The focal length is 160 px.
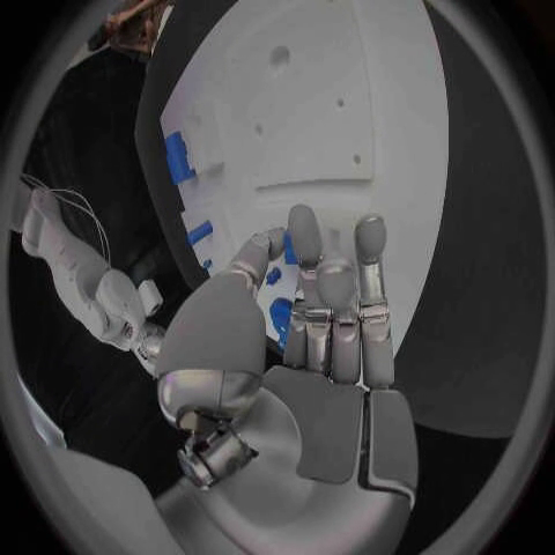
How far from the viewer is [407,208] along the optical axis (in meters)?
0.084

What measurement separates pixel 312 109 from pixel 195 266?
1.271 feet

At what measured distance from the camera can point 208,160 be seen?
145mm

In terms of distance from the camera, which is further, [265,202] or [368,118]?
[265,202]

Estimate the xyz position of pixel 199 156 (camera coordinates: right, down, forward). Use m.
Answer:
(-0.094, -0.113, 0.149)

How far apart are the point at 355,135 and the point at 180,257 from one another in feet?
1.633

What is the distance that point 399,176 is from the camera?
0.259 ft

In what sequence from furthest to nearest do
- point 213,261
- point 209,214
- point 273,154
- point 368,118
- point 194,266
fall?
point 194,266
point 213,261
point 209,214
point 273,154
point 368,118

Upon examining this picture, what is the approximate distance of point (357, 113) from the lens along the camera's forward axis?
7.2cm

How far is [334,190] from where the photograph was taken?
10.9 centimetres

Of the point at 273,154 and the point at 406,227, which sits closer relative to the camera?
the point at 406,227

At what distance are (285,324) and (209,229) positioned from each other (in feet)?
0.483

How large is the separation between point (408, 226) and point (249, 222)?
0.511 ft

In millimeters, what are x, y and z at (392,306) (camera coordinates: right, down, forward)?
(102, 21, 123)

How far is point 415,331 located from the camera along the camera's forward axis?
4.69 inches

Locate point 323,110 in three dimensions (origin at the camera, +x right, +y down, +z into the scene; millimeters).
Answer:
(29, -91, 82)

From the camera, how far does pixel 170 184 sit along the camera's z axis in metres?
0.270

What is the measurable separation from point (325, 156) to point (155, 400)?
42.70 inches

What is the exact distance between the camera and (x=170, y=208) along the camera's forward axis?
318 mm

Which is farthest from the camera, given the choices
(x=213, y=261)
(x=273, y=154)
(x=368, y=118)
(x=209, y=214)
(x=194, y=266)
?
(x=194, y=266)

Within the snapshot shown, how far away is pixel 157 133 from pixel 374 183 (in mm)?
368

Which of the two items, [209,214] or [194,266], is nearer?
[209,214]

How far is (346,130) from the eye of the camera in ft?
0.265
